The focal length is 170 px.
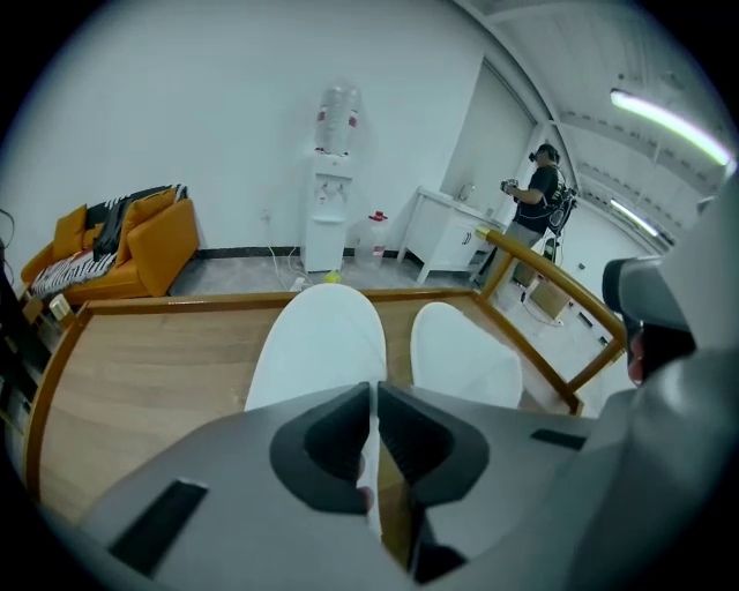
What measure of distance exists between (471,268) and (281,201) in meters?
2.01

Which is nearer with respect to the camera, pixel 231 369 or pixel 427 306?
pixel 231 369

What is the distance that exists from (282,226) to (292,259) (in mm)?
283

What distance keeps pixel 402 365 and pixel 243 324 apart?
16.6 cm

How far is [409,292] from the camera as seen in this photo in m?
0.26

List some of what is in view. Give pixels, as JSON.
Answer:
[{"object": "person standing", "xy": [537, 203]}]

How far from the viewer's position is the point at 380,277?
1538mm

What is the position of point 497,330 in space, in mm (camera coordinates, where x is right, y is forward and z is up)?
(214, 256, -56)

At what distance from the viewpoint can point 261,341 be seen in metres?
0.14

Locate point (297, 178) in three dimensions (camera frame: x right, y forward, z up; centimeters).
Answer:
(-53.3, 106.0, 86.5)

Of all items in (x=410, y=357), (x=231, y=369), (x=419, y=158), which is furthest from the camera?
(x=419, y=158)

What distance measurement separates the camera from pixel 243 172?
88.2cm

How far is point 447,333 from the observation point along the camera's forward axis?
0.18 meters

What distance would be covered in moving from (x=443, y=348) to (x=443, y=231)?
54.58 inches

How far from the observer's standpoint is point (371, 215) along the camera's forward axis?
145.4cm

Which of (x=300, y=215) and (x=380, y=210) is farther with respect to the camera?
(x=380, y=210)

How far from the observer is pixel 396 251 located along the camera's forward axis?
6.014ft

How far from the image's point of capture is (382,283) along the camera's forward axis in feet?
4.85
